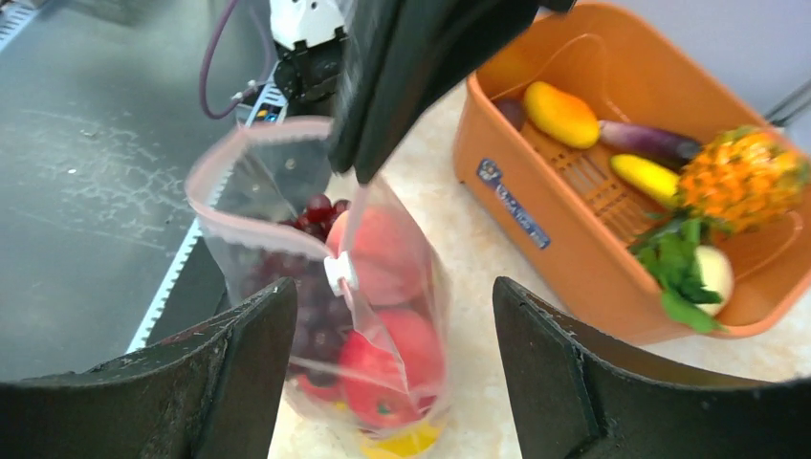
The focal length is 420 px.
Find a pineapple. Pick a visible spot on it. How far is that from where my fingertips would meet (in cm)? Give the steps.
Where the fingertips would meet: pixel (394, 289), depth: about 14.9 cm
Pineapple: pixel (744, 179), depth: about 38.5 cm
Ahead = object depth - fingertip depth = 38.5 - 14.9 = 23.6 cm
Right of the fingertips: about 32.4 cm
Down from the fingertips: about -7.0 cm
Straight-line distance = sqrt(ahead^2 + right^2 + down^2) = sqrt(23.6^2 + 32.4^2 + (-7.0)^2) = 40.7 cm
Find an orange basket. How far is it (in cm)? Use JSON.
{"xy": [567, 210], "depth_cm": 38.4}
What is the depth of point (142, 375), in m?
0.07
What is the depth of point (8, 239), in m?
0.45
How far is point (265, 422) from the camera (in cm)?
11.3
